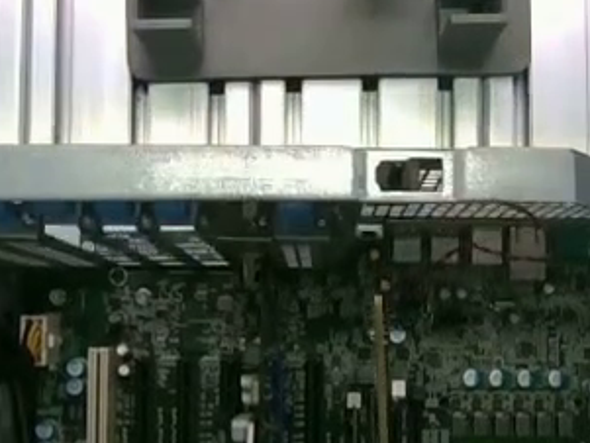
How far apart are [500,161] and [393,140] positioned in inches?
6.91

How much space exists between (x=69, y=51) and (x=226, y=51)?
0.082m

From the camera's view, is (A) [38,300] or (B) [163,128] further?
(B) [163,128]

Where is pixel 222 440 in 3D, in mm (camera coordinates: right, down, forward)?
(-35, 106, 368)

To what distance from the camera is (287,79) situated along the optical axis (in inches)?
16.36

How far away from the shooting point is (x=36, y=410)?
375 millimetres

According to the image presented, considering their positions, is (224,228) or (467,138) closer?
(224,228)

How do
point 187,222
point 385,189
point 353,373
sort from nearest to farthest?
1. point 385,189
2. point 187,222
3. point 353,373

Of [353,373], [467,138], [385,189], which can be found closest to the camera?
[385,189]

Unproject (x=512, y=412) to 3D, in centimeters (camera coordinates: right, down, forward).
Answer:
(10.7, 9.3, 36.7)

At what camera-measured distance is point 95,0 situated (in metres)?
0.427

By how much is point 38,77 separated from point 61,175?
0.205m

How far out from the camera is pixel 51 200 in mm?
238

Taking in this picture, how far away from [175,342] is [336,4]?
7.53 inches

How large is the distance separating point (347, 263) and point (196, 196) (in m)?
0.159

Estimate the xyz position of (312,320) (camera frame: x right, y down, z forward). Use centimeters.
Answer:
(0.9, 4.9, 38.0)

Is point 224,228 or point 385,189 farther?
point 224,228

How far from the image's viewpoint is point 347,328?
378mm

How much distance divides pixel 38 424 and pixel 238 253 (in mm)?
137

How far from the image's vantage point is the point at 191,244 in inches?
12.11

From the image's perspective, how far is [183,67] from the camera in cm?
41.4

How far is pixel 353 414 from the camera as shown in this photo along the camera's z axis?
0.369 meters

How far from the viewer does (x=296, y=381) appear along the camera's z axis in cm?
37.4
